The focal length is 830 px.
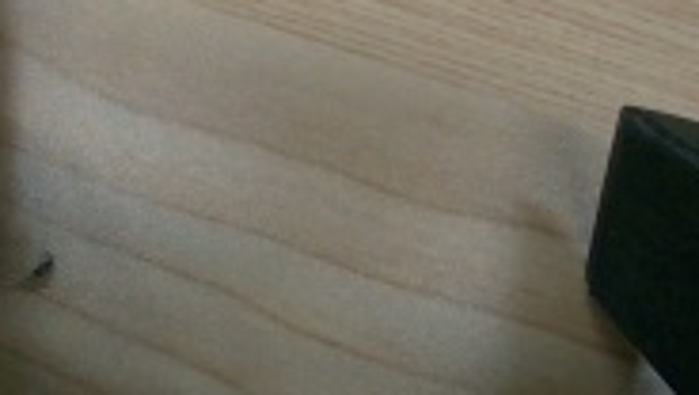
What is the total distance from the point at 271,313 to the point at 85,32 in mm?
52

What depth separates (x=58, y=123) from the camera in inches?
4.60

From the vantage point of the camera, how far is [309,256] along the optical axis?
0.372 ft

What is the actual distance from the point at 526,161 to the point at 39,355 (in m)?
0.07

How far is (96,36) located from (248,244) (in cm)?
4.1

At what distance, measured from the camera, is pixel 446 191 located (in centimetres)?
11.9

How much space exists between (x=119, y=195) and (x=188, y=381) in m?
0.03

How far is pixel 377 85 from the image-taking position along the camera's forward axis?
0.405ft

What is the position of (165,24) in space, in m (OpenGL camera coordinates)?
(-0.029, 0.027, -0.124)

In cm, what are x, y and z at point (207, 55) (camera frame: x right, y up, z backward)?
(-2.2, 2.2, -12.2)

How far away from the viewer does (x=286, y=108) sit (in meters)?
0.12

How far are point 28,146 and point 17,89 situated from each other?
10mm

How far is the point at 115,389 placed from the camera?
104 mm

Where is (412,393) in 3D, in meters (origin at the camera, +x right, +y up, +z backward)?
(0.007, -0.024, -0.108)

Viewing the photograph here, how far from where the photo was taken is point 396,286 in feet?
0.37

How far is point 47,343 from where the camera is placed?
10.5 cm

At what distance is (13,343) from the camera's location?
10.5 centimetres
